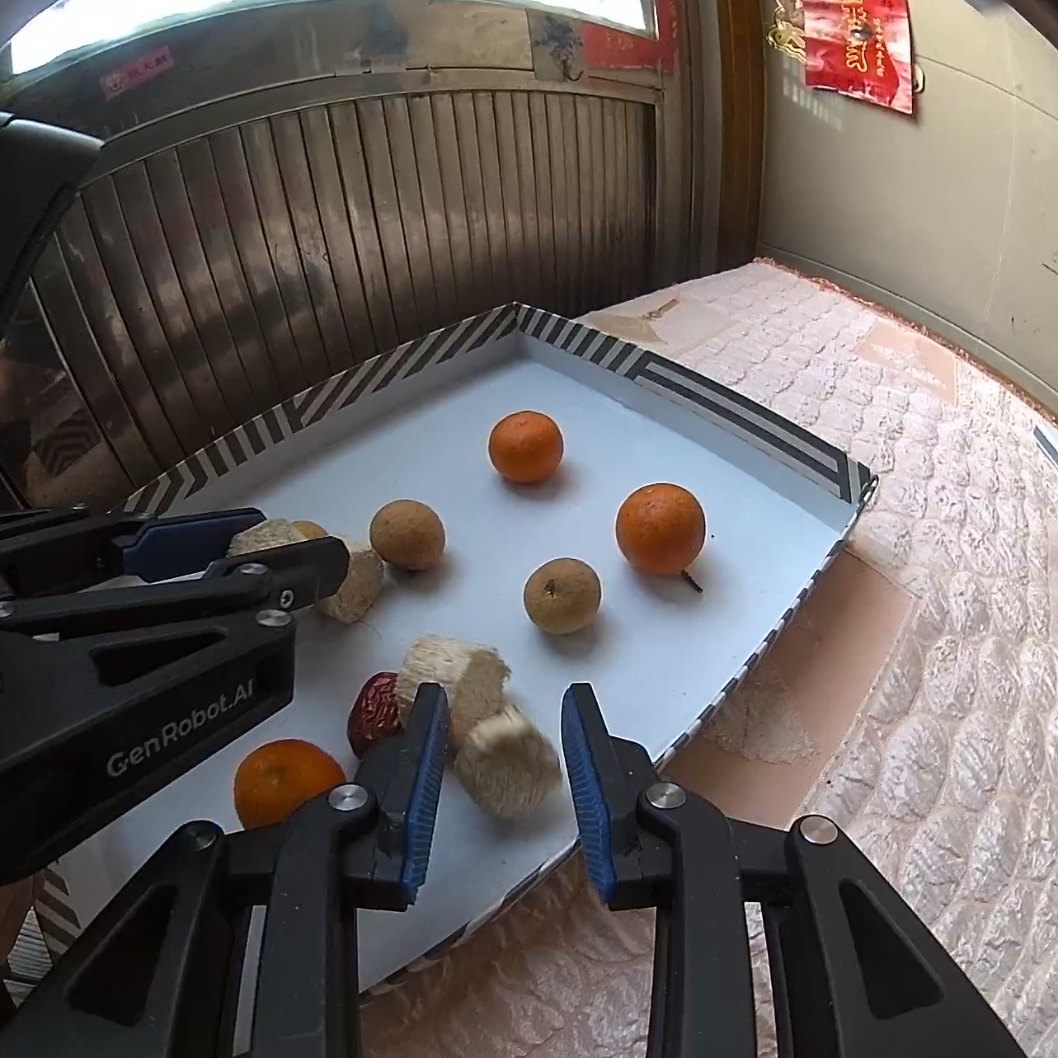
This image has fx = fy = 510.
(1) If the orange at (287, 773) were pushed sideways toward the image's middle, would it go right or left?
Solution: Right.
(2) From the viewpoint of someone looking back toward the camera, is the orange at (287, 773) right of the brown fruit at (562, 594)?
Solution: Yes.
